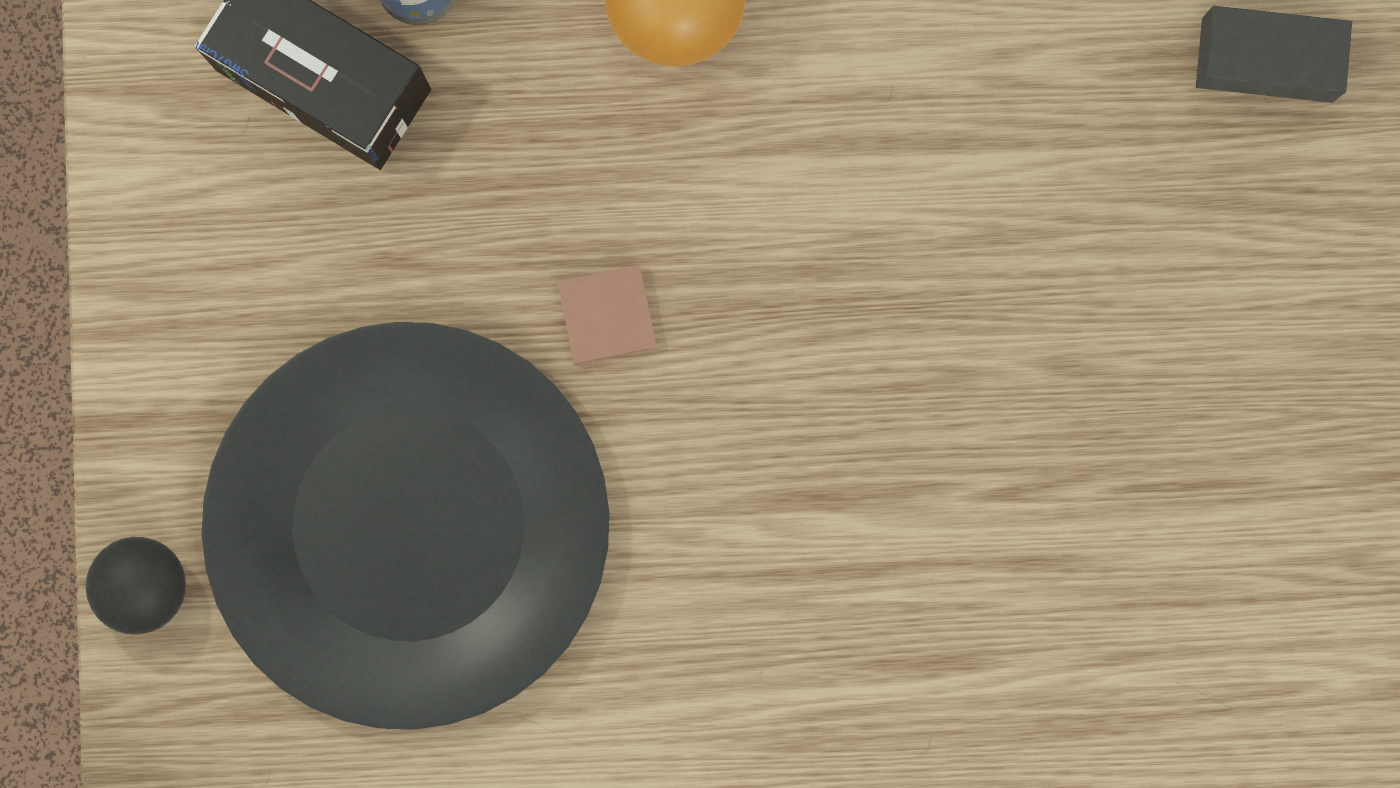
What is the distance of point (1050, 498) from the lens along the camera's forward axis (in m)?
1.344

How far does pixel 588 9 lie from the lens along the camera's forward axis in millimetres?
1370

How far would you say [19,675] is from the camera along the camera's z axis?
7.409 ft

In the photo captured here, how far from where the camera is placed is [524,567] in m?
1.333

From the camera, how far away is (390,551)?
4.382ft

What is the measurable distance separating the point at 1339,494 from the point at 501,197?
20.97 inches

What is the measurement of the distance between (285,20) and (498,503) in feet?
1.010

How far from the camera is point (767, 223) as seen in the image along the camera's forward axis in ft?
4.457

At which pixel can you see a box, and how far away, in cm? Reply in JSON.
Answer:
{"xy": [318, 72], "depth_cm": 130.1}

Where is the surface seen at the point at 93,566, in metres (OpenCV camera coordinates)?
(-0.348, 0.099, 1.294)

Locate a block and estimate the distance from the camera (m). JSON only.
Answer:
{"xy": [1274, 54], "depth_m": 1.338}

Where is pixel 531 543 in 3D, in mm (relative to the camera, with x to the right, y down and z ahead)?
(-100, 89, 1335)

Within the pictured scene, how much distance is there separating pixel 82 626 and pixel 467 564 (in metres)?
0.231

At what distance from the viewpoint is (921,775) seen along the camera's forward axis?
1.329m

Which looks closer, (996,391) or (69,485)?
(996,391)

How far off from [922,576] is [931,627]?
0.031 m

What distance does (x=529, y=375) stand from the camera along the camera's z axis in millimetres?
1332

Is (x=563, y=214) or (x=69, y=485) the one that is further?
(x=69, y=485)
